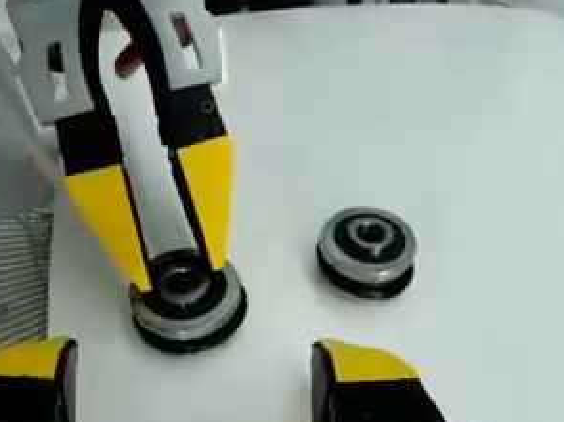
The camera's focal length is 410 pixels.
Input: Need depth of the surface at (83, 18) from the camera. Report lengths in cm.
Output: 13.2cm
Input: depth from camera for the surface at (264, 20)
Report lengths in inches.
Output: 19.0in
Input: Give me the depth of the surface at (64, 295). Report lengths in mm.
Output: 152mm
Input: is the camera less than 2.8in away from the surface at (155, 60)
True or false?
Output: false
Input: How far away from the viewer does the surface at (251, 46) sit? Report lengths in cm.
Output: 39.3cm
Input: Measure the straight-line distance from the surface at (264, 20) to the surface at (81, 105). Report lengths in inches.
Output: 16.2in
